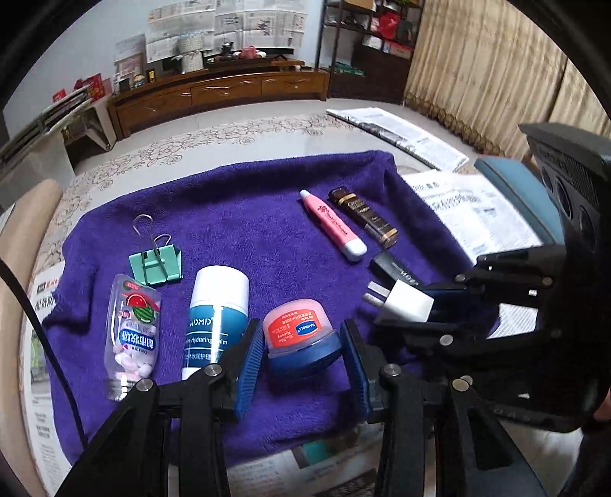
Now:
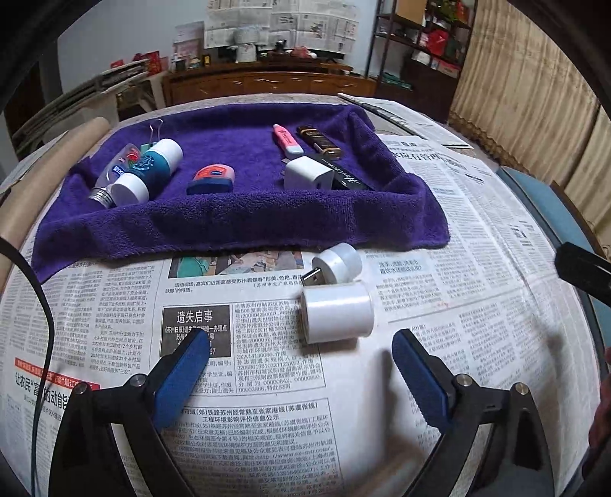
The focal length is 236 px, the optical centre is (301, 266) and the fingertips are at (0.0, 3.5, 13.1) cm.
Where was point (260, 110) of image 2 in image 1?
[276, 171]
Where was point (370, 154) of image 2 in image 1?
[431, 239]
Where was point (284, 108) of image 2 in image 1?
[305, 166]
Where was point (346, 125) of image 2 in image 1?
[384, 184]
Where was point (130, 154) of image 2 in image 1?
[132, 295]
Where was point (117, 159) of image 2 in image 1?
[118, 307]
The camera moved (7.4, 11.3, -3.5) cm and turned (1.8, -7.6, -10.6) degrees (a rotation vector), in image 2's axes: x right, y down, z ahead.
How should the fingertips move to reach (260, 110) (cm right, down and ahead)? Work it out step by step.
Same point in image 1: (276, 171)
Lens distortion: too large to triangulate
Estimated depth ≈ 24.6 cm
Right of the camera ≈ -5.2 cm
Down from the camera ≈ -19.6 cm
Offset = (right, down, depth) - fingertips = (-5.2, -19.6, 24.6) - (0.0, 3.5, 13.1) = (-5.2, -23.1, 11.5) cm
Would closing now pinch that exact spot? no
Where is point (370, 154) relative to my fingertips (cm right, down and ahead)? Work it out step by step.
Same point in image 1: (431, 239)
Lens distortion: too large to triangulate
Estimated depth ≈ 20.1 cm
Right of the camera ≈ 6.7 cm
Down from the camera ≈ -10.7 cm
Offset = (right, down, depth) - fingertips = (6.7, -10.7, 20.1) - (0.0, 3.5, 13.1) = (6.7, -14.2, 7.0) cm
Would closing now pinch that exact spot? no
